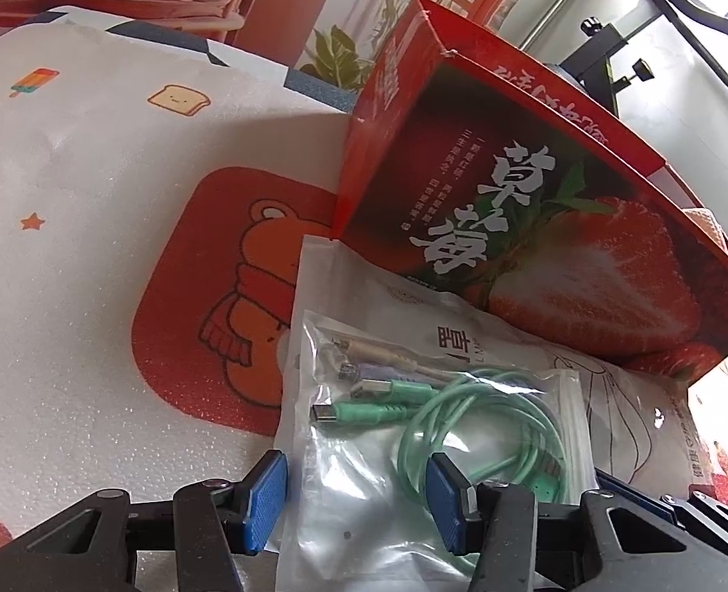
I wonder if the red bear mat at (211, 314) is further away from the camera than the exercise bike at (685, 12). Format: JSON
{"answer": false}
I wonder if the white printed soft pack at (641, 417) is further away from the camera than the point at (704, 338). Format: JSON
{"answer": false}
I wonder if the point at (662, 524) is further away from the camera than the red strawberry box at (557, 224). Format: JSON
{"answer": false}
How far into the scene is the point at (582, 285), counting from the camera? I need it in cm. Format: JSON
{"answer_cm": 26.0}
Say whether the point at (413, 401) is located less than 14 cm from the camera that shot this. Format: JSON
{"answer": false}
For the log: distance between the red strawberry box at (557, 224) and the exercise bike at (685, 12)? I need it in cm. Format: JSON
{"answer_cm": 77.5}
